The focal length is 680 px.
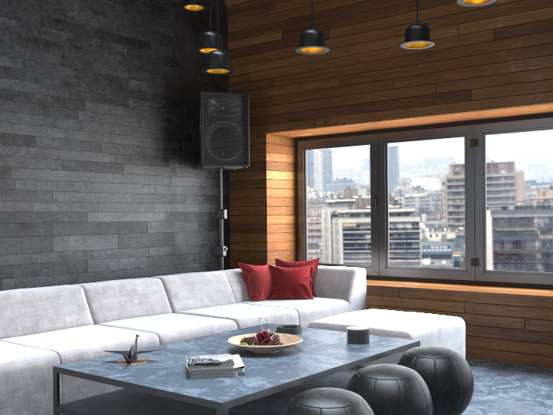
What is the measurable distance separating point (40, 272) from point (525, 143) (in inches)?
159

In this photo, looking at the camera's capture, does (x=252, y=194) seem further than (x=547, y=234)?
Yes

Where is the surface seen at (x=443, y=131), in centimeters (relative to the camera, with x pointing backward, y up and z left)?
(-602, 67, -148)

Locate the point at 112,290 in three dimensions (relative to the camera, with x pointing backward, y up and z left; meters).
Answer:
(-4.79, -0.58, 1.14)

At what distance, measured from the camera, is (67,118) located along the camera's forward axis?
5.61 meters

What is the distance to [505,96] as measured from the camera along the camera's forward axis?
521 centimetres

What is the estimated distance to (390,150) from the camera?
20.9 feet

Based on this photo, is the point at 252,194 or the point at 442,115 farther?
the point at 252,194

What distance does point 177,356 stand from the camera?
3473mm

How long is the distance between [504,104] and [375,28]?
4.55 feet

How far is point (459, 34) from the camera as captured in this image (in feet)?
17.9

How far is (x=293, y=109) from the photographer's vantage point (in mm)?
6522

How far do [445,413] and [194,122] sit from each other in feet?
13.7

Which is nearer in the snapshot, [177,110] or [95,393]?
[95,393]

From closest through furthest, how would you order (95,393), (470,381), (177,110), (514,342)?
(470,381) → (95,393) → (514,342) → (177,110)

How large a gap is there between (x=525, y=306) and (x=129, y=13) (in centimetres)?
414

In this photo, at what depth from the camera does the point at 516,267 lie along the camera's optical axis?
561 centimetres

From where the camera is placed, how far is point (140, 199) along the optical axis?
20.2 feet

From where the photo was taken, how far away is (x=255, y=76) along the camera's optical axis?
683 cm

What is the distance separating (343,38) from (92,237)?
2.81 meters

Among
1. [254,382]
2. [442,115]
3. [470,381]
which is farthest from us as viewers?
[442,115]

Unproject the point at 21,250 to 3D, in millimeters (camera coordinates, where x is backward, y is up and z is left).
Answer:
(-5276, -327, 1935)

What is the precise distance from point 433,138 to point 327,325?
242cm
